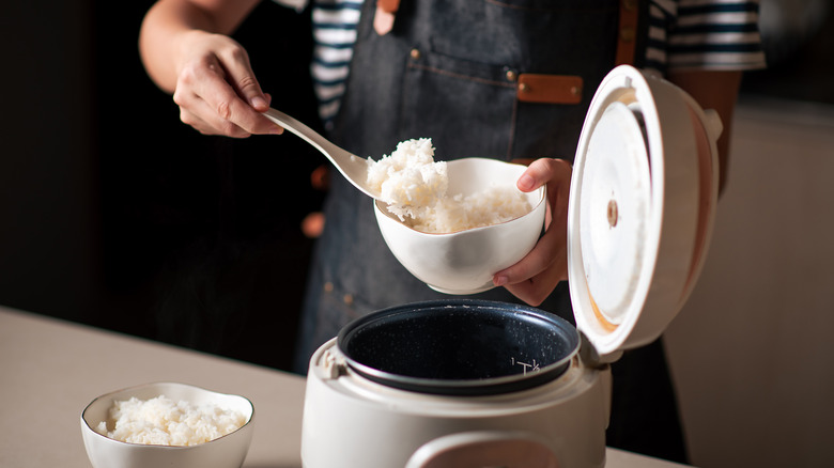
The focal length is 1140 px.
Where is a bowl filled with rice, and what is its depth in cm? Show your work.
Location: (453, 216)
Endpoints: (368, 182), (533, 246)
Apparent size = √((533 − 368)² + (246 − 182)²) = 177 px
Real size ≈ 14.8 cm
Distance = focal length × real size / apparent size = 1140 × 14.8 / 177 = 95.3 cm
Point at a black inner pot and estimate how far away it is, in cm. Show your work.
Location: (459, 346)
Endpoints: (337, 344), (578, 346)
Apparent size = √((578 − 337)² + (346 − 344)²) = 241 px
Real size ≈ 19.2 cm
Distance = focal length × real size / apparent size = 1140 × 19.2 / 241 = 90.8 cm
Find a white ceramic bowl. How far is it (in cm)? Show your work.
Location: (470, 244)
Endpoints: (404, 265), (543, 192)
Apparent size = √((543 − 404)² + (265 − 192)²) = 157 px
Real size ≈ 12.9 cm
Distance = focal length × real size / apparent size = 1140 × 12.9 / 157 = 93.7 cm
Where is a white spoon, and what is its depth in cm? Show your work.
Location: (330, 151)
Endpoints: (269, 108), (381, 193)
Apparent size = √((381 − 269)² + (193 − 108)²) = 141 px
Real size ≈ 12.5 cm
Distance = focal length × real size / apparent size = 1140 × 12.5 / 141 = 101.1 cm
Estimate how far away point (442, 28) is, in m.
1.21
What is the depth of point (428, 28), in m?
1.22
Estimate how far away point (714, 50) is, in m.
1.21
